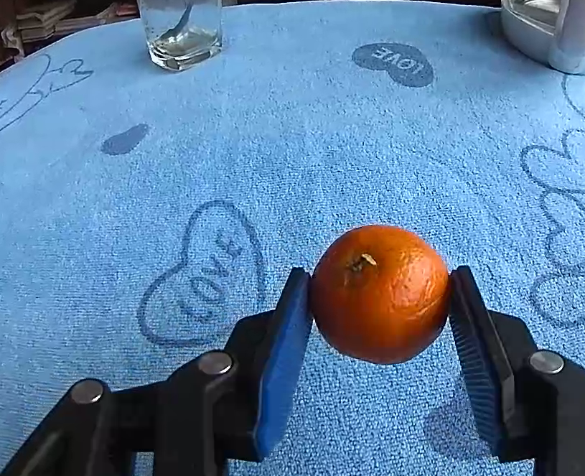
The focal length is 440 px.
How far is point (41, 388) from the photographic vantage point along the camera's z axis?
162 mm

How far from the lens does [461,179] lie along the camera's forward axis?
0.230 m

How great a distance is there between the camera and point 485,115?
269mm

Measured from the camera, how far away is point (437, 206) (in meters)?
0.219

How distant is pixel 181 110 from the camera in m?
0.293

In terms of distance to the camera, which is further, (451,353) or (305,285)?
(451,353)

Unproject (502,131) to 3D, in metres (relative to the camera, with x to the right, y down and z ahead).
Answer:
(0.134, -0.066, 0.253)

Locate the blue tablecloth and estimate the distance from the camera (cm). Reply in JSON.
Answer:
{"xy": [312, 138], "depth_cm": 26.1}

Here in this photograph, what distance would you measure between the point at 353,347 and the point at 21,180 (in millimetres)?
244

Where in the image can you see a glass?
(179,23)

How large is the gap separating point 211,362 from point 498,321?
6.3 centimetres

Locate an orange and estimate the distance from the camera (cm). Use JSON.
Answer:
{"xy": [380, 294], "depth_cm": 10.7}

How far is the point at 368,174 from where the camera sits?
0.777 feet

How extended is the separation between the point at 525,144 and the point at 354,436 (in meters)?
0.202

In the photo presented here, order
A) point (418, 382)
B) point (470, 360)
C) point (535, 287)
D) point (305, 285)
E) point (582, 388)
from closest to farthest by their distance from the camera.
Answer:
point (582, 388), point (470, 360), point (305, 285), point (418, 382), point (535, 287)

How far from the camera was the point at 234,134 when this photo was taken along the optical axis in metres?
0.269

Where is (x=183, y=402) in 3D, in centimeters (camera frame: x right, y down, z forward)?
(-2.1, 3.0, 7.5)

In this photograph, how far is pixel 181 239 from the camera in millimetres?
216

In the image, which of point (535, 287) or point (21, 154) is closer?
point (535, 287)

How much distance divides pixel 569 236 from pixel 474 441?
12.1cm
